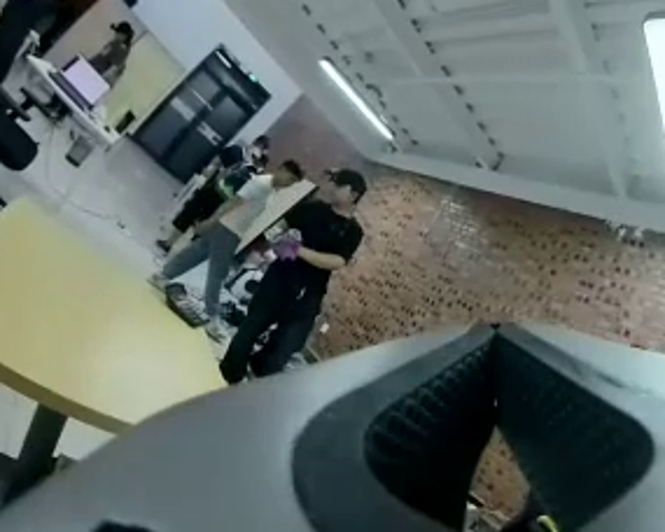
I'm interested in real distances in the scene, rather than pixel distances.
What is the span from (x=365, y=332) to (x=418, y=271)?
2.625 feet

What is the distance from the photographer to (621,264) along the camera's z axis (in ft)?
6.608

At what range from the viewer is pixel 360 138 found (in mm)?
4903

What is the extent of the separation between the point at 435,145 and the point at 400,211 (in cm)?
99.9

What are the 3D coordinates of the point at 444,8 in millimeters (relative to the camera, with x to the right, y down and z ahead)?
(661, -1796, 1965)

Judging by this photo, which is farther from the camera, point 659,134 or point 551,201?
point 551,201

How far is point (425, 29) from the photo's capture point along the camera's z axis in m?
2.322

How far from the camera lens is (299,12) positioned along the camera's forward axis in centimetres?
336.7

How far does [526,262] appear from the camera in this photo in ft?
8.714

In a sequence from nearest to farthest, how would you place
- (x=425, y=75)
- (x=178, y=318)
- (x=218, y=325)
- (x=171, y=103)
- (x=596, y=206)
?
(x=178, y=318) → (x=596, y=206) → (x=425, y=75) → (x=218, y=325) → (x=171, y=103)

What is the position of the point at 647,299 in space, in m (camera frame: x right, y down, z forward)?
(2.009, 0.391, 1.800)

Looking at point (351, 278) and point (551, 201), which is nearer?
point (551, 201)

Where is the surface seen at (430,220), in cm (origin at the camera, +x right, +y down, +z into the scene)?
(101.7, -46.0, 371.0)

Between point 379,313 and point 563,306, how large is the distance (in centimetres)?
181.5

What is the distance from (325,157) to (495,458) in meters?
5.210

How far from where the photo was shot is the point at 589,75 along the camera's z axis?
4.566 ft

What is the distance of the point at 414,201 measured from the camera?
13.209 ft

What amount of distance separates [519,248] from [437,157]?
1.959m

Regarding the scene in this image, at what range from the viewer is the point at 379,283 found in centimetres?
385.2

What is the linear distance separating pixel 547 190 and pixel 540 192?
0.073 meters

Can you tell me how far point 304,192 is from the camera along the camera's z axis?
224.58 inches

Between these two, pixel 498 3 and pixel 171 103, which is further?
pixel 171 103

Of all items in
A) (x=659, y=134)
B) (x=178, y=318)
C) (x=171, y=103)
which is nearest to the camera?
(x=178, y=318)
